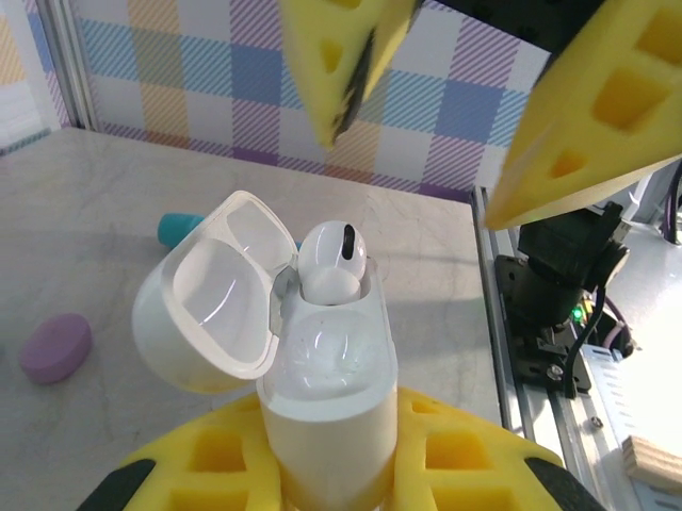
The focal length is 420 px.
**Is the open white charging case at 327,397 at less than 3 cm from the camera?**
no

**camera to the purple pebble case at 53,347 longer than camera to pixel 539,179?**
yes

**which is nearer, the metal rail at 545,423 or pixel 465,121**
the metal rail at 545,423

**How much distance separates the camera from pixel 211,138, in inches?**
30.6 in

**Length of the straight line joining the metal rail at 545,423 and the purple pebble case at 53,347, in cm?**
41.4 cm

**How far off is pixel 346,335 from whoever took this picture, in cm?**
6.9 cm

